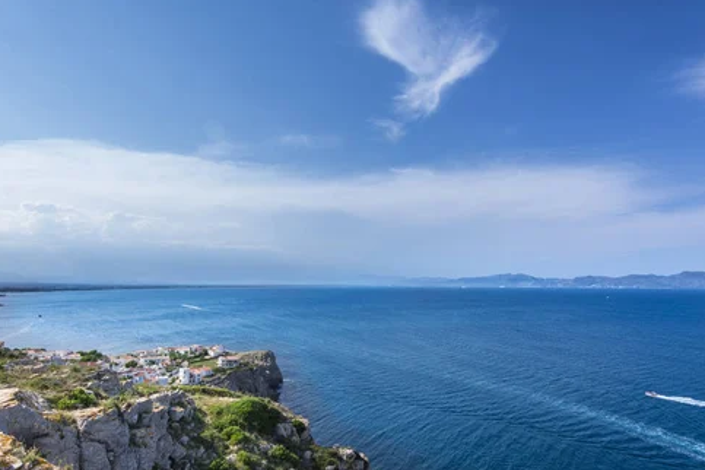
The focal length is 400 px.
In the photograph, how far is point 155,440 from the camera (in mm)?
20871

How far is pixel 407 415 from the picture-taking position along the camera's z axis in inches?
2324

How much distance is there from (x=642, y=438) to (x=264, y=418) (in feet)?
161

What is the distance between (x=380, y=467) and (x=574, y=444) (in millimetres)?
25171

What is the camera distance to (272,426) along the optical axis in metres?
32.7

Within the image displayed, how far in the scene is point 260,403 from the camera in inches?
1330

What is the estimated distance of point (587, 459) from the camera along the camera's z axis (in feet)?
150

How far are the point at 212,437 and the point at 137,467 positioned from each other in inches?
376

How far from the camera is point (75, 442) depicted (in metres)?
15.8

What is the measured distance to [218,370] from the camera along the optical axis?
68187mm

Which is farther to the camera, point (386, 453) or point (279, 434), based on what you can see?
point (386, 453)

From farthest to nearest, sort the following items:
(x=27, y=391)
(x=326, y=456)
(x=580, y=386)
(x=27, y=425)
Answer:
1. (x=580, y=386)
2. (x=326, y=456)
3. (x=27, y=391)
4. (x=27, y=425)

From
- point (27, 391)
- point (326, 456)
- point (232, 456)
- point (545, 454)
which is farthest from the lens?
point (545, 454)

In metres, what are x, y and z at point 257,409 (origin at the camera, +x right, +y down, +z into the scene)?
(-7.97, 14.88, 33.22)

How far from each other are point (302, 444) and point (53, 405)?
19167 mm

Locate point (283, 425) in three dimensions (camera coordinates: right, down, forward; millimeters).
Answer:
(-5731, 16133, 33006)

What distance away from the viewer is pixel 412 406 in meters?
62.6

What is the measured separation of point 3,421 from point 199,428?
16873 mm

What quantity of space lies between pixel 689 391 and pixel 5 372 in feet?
303

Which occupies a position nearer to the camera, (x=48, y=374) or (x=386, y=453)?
(x=48, y=374)

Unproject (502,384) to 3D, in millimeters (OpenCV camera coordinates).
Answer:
(27686, 28071, 72896)

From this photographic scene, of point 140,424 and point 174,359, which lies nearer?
point 140,424

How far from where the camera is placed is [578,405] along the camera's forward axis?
61930 millimetres
